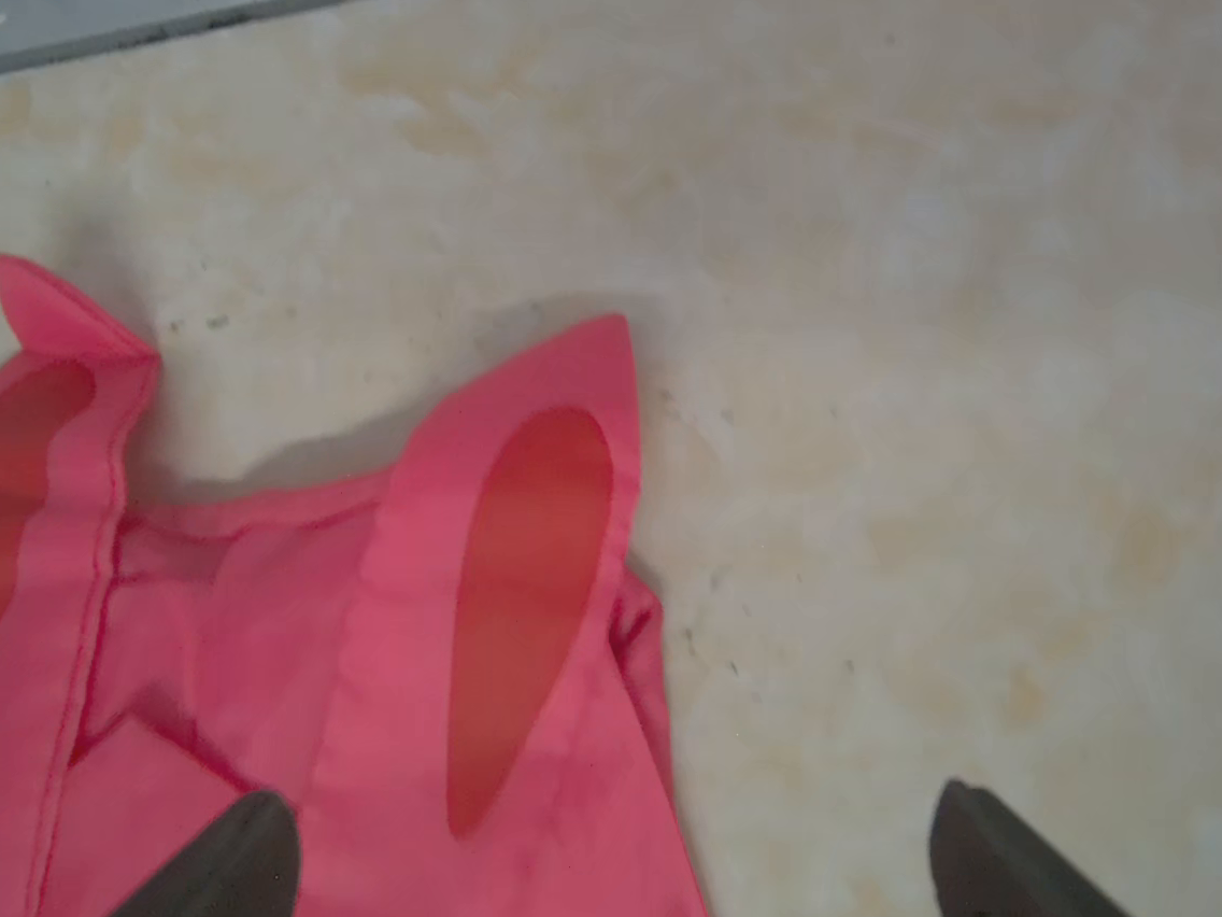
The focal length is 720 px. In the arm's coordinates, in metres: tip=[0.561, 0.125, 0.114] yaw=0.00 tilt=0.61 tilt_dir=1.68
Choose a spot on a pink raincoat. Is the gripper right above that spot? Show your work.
Pink raincoat: pixel (74, 665)
Spot straight below the gripper: (649, 648)
Offset right in the image: about -0.147 m
Offset up in the image: about -0.004 m
Image right, in the arm's axes = (cos(yaw), sin(yaw)) = (cos(0.00), sin(0.00)) = (1.000, 0.000)
Image up, in the arm's axes = (-sin(yaw), cos(yaw)) = (0.000, 1.000)
Move = offset right * image right + offset up * image up = -0.147 * (1.000, 0.000) + (-0.004) * (0.000, 1.000) = (-0.147, -0.004) m
New position = tip + move = (0.561, 0.125) + (-0.147, -0.004) = (0.414, 0.121) m
Length of the move = sqrt((-0.147)^2 + (-0.004)^2) = 0.147 m
Lined up (within 0.02 m)? 0.147 >= 0.02, so no
